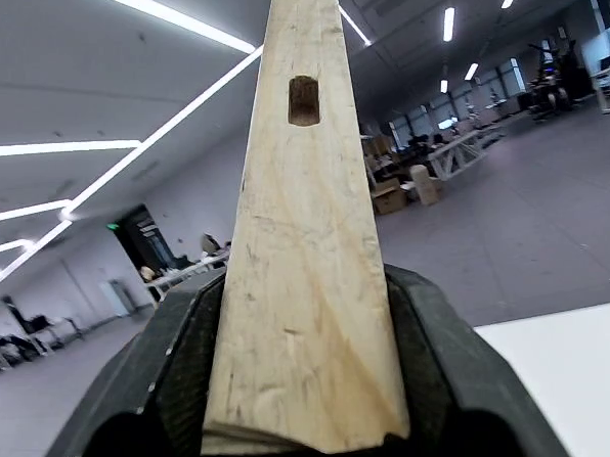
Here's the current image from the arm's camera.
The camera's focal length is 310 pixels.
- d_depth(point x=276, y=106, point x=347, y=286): 3.7 cm.
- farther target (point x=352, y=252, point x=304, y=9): Point x=304, y=9.
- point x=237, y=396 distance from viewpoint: 6.2 cm.
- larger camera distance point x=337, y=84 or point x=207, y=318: Point x=337, y=84.
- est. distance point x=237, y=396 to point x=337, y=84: 10.4 cm.
